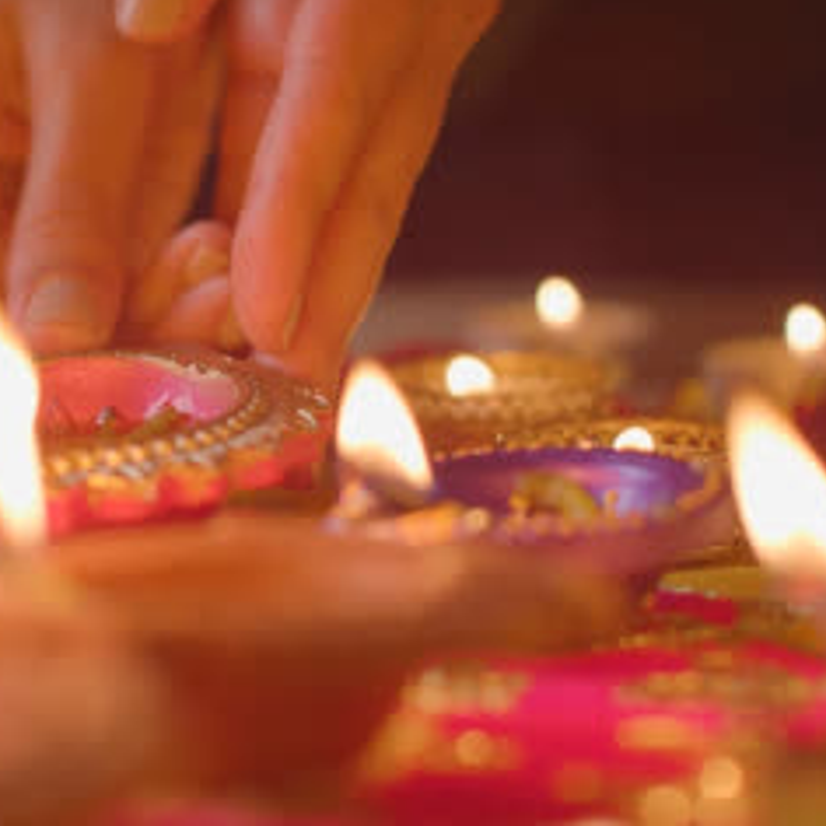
is the painted diya rim seen at (92,460) nearer to camera compared to the spot at pixel (208,568)
Yes or no? -> no
If I'm looking through this camera, how far away is the blue diya lamp seen at (565,495)? (Unit: m) -> 0.328 meters
Could you work out the distance between the blue diya lamp seen at (565,495) and the spot at pixel (208,568)? (Unit: m) -> 0.072 meters
Which is further into the scene, the spot at pixel (768,470) or the spot at pixel (215,652)? -> the spot at pixel (768,470)
what depth is the spot at pixel (411,579) at
(Unit: m) -> 0.269 meters
distance the spot at pixel (215,652) and the painted diya rim seen at (92,460)
(Unit: m) -> 0.087 meters
